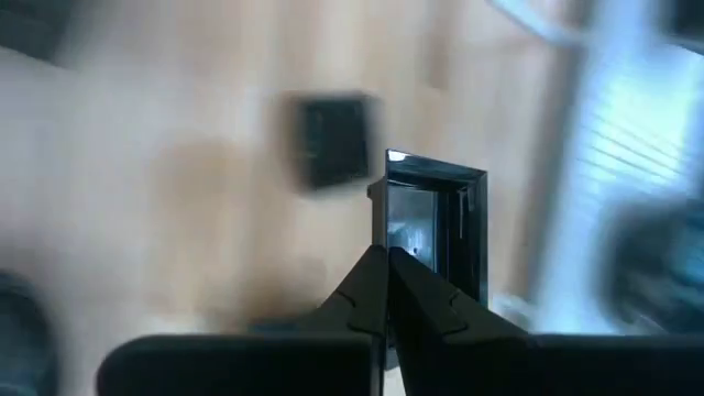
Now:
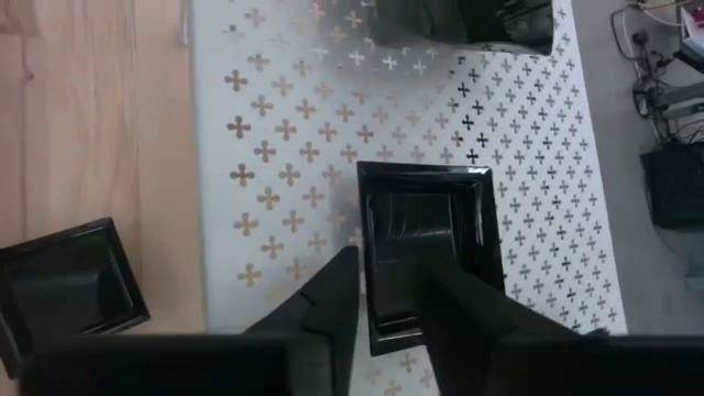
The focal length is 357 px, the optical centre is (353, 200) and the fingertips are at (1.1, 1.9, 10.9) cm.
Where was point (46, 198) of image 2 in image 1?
[325, 61]
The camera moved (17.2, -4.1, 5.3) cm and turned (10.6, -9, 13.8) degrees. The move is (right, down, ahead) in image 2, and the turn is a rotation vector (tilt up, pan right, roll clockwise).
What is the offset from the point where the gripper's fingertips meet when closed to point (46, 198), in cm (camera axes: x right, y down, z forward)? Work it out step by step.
Match in image 1: (325, 61)
Lens distortion: small
Without the rotation = (325, 61) rotated by (-10.6, 9, -13.8) degrees = (358, 136)
Parallax in x = 358 - 46 = 312 px
Pixels from centre = 358 - 353 = 5 px
Depth = (focal length * move right - pixels from centre * move ahead) / parallax = (357 * 17.2 - 5 * 5.3) / 312 = (6140.4 - 26.5) / 312 = 6113.9 / 312 = 19.6 cm
Right of the camera ≈ -17.1 cm
Down from the camera ≈ -0.1 cm
From the fingertips = (right, down, depth) - fingertips = (-17.1, -0.1, 19.6) - (1.1, 1.9, 10.9) = (-18.2, -2.0, 8.7) cm
Between the fingers? no
